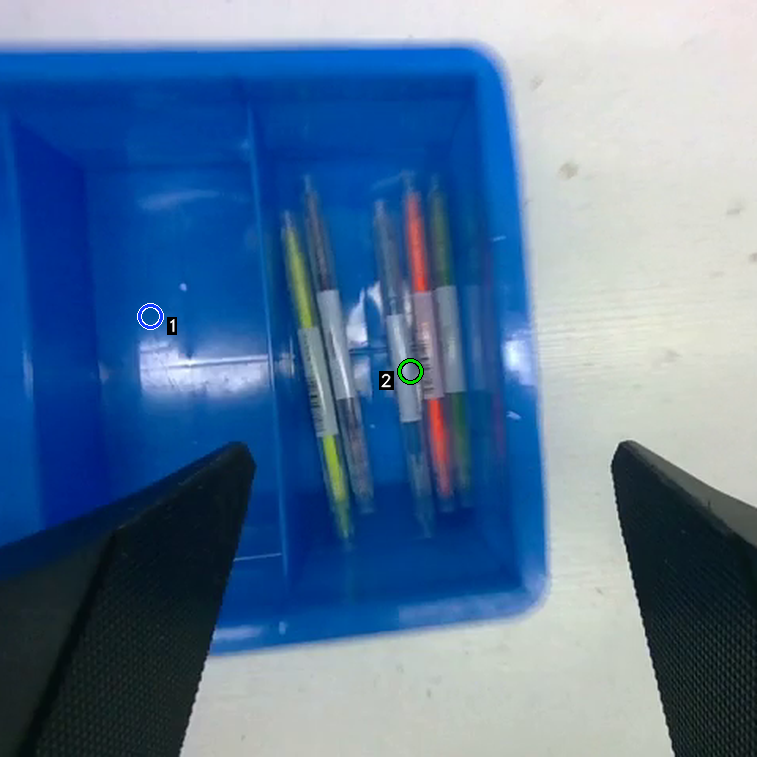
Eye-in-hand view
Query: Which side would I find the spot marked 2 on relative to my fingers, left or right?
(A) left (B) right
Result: (A) left
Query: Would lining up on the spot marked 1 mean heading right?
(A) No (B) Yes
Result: (A) No
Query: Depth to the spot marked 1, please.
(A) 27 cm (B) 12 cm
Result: (A) 27 cm
